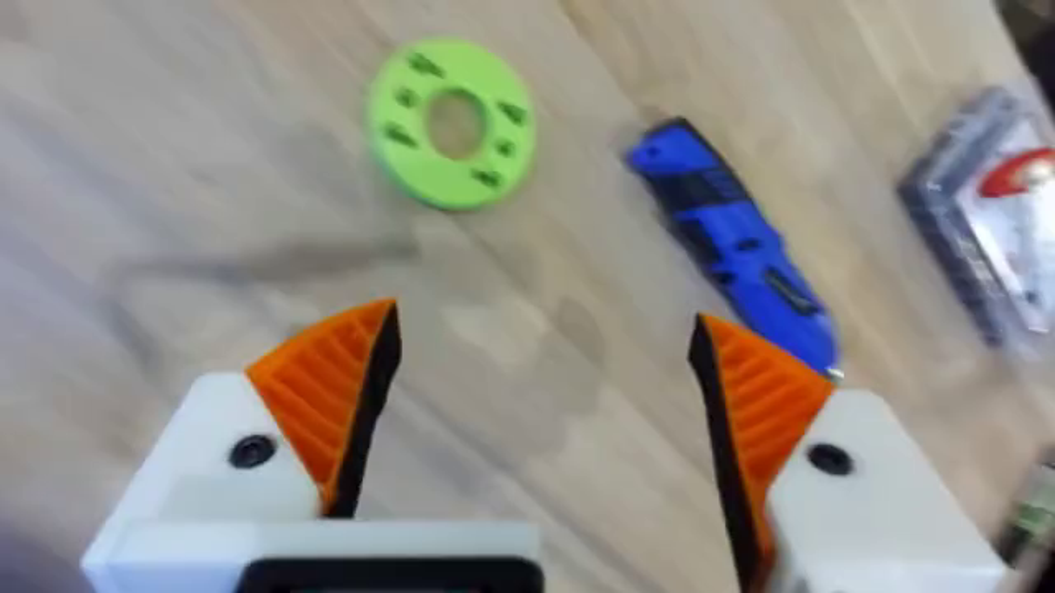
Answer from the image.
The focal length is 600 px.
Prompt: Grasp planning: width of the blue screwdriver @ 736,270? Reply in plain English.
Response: It measures about 2.0 inches.

